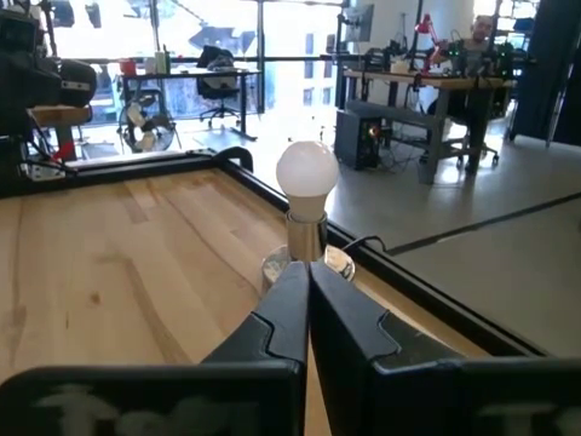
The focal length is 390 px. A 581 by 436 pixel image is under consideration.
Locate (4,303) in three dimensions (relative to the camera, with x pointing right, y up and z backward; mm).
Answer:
(-281, -84, -373)

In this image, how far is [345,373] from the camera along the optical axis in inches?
2.87

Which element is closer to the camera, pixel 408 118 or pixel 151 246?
pixel 151 246

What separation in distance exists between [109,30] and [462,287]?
3.936 meters

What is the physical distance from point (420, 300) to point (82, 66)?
1.739 ft

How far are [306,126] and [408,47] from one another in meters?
1.346

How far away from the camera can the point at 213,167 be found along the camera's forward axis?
0.800 meters

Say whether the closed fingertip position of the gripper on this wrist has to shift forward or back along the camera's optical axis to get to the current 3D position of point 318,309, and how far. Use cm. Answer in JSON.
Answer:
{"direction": "back", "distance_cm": 2.1}

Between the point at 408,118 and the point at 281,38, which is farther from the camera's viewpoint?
the point at 281,38

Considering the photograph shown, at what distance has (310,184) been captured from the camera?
35.4 centimetres

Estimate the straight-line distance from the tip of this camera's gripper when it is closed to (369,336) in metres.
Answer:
0.044

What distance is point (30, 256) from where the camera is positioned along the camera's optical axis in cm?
45.8

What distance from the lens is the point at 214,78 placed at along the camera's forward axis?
435.7 cm

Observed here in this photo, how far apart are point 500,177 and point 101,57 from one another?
3.951 metres

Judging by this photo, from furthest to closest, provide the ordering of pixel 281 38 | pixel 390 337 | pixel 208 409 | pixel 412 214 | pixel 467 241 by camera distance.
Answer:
pixel 281 38, pixel 412 214, pixel 467 241, pixel 390 337, pixel 208 409

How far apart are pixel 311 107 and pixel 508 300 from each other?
3800 millimetres

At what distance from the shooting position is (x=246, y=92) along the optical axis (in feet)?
14.923

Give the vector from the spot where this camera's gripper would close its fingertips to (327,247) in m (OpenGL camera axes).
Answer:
(0.034, -0.015, -0.330)

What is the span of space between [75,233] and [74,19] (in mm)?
4089

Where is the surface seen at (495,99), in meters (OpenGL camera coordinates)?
(1.799, 1.037, -3.497)

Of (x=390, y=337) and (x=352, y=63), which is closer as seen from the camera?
(x=390, y=337)

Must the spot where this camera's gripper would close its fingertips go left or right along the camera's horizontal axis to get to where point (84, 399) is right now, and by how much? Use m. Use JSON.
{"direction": "left", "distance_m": 0.025}

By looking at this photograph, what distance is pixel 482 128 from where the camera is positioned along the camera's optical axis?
11.306ft

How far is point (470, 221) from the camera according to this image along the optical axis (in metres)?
2.661

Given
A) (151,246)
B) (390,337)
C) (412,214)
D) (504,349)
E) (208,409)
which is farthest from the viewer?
(412,214)

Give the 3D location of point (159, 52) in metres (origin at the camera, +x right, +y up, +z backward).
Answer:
(-1.285, 1.615, -3.775)

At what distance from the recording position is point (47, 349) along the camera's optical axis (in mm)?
320
